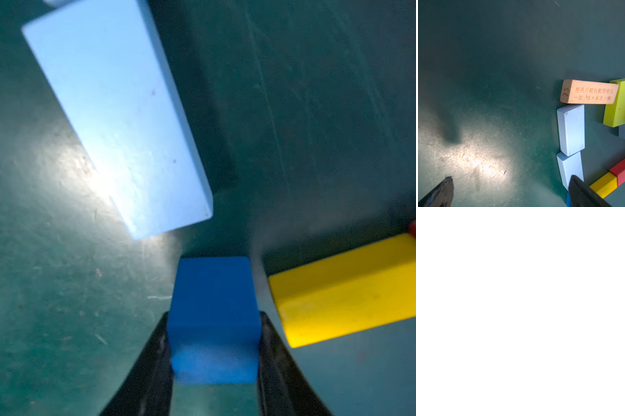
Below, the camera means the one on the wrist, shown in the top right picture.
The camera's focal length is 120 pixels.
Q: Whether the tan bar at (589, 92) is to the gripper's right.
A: Yep
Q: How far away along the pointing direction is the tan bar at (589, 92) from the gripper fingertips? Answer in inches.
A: About 2.5 in
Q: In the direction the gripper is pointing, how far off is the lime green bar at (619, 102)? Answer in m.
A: About 0.076 m
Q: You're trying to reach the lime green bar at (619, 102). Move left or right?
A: Right
